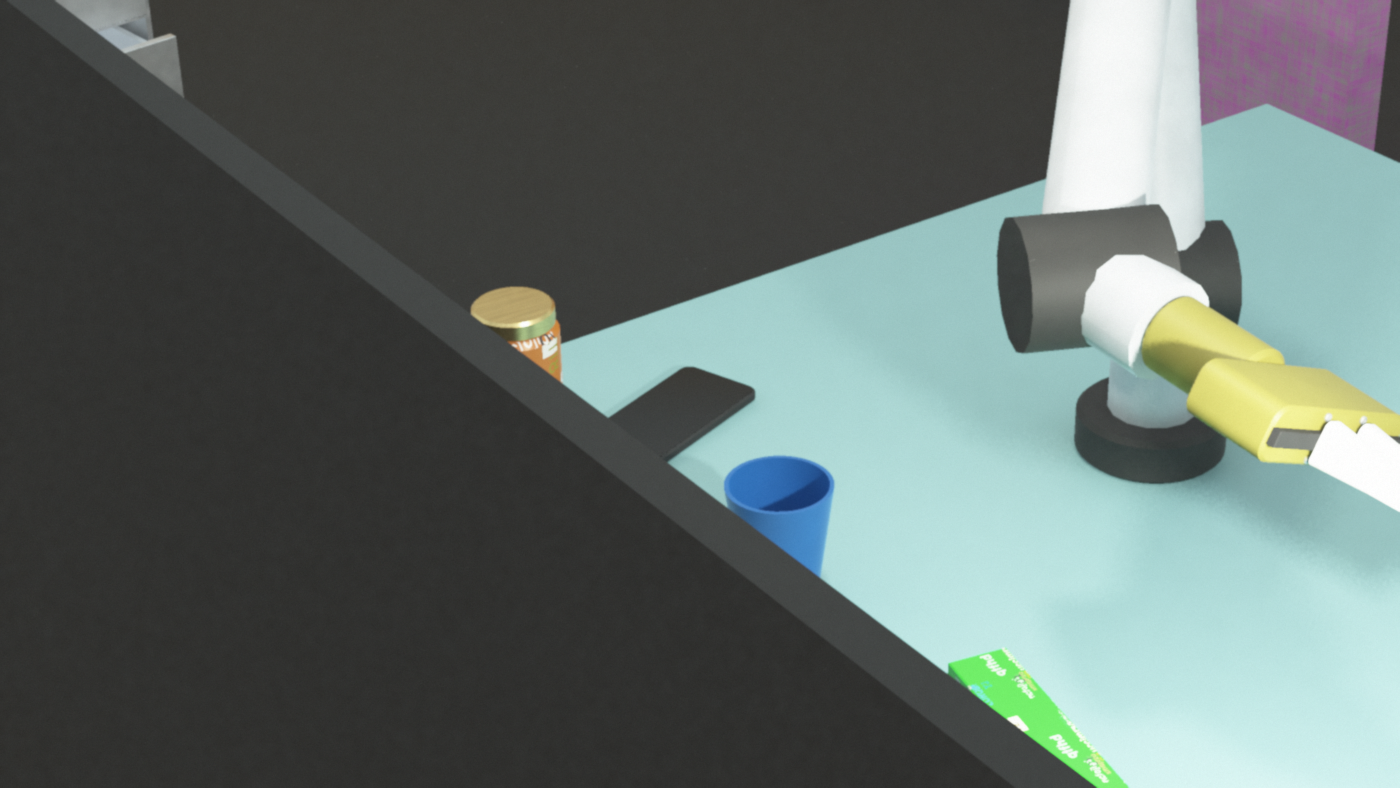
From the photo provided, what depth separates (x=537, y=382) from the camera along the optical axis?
1.009 meters

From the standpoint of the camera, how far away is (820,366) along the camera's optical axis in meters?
2.048

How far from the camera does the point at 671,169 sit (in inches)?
165.98

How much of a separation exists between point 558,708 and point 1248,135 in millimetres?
1497

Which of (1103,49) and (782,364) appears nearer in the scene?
(1103,49)

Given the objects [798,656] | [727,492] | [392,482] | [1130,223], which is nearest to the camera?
[798,656]

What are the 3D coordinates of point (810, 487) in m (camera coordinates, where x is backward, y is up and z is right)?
(-1.768, -0.062, 0.074)

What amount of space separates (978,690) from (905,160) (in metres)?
2.760

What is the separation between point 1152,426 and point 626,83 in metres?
2.723

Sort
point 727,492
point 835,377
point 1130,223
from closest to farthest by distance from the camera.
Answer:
1. point 1130,223
2. point 727,492
3. point 835,377

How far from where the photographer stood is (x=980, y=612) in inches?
69.16

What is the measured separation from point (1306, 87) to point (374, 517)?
9.211ft

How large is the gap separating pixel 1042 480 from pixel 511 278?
2.085 m

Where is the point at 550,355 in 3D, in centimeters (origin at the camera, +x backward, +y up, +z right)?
(-187.6, 2.7, -10.6)

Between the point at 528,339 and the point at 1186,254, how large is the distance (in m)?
0.460

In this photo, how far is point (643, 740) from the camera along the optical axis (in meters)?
0.996

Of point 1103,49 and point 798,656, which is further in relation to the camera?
point 1103,49

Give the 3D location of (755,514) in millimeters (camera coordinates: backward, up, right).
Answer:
(-1714, -78, 36)

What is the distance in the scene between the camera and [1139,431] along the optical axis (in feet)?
6.185

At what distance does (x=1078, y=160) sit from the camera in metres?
1.606

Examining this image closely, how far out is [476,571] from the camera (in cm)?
108.0

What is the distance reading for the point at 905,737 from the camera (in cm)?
83.5
